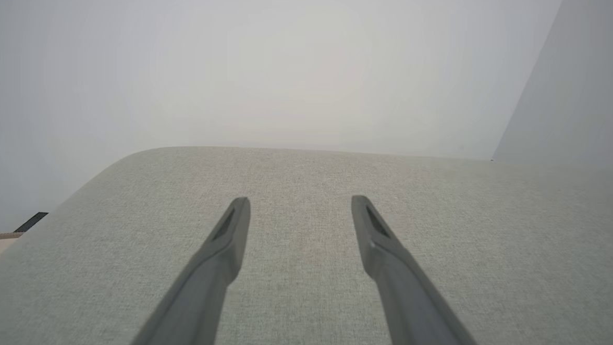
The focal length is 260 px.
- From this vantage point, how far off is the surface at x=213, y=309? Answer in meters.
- 0.068 meters.
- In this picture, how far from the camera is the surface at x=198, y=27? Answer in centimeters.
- 53.4 centimeters.
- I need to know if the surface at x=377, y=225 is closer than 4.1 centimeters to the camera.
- No.
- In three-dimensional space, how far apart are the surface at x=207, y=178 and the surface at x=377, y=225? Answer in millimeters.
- 332 millimeters.
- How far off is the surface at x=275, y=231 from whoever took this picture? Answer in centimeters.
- 27.7 centimeters.
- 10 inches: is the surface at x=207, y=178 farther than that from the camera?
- Yes.
